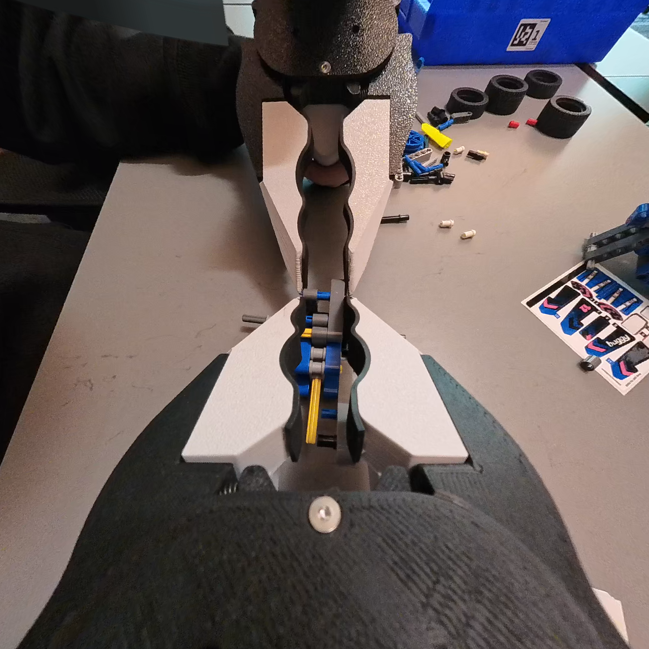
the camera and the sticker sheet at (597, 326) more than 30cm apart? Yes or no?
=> no
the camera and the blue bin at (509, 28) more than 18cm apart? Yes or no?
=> yes
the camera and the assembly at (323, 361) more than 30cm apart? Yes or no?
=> no
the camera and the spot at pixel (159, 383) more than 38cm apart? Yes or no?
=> no
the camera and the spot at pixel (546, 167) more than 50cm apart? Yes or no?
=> no
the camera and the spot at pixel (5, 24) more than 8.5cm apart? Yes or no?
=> yes
